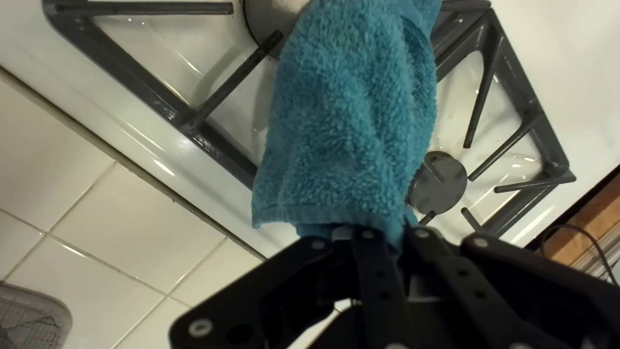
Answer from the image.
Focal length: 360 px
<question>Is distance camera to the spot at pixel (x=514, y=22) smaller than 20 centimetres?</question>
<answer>No.</answer>
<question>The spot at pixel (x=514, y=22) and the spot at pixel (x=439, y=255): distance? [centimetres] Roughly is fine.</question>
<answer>31 centimetres.</answer>
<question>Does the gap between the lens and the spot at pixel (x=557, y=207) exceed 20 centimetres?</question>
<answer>Yes.</answer>
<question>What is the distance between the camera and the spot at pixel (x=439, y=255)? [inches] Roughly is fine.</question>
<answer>4 inches.</answer>
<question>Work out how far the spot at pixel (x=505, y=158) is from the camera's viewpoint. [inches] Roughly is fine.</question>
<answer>16 inches.</answer>
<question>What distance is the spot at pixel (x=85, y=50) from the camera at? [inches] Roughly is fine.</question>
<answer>10 inches.</answer>
